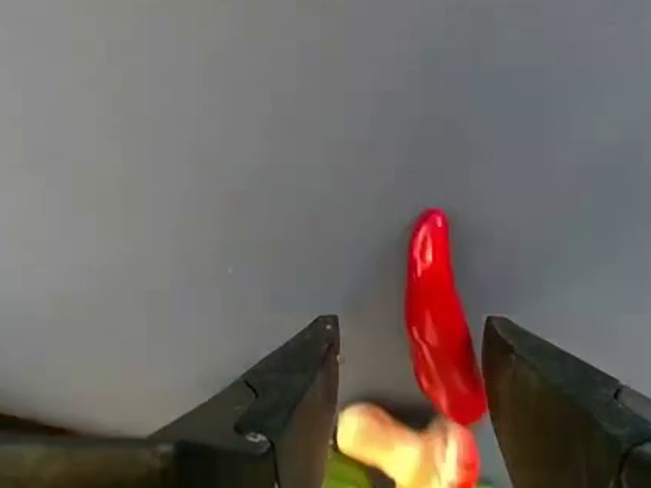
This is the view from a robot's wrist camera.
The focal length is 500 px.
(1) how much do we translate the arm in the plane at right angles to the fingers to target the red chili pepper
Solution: 10 millimetres to the right, then 2 millimetres down.
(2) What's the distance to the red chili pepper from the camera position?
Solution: Approx. 105 millimetres.
